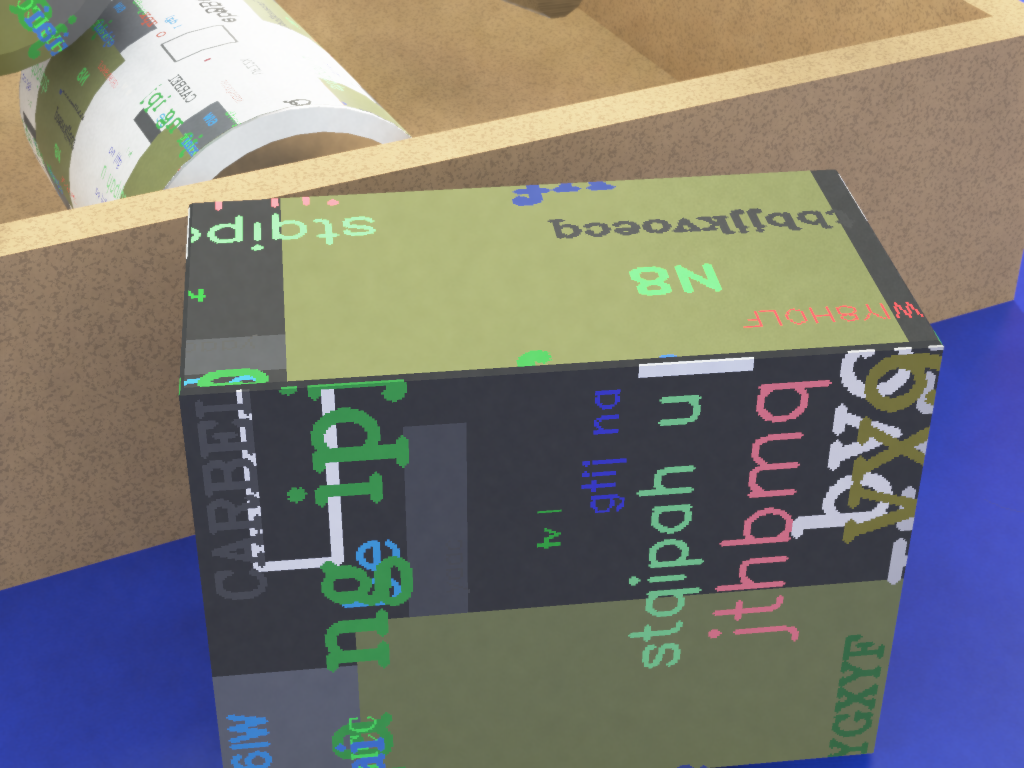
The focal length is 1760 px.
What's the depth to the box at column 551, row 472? Its depth is about 27.5cm.
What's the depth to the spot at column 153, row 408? Its depth is about 35.1cm.
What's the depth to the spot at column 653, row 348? Its depth is about 26.8cm.
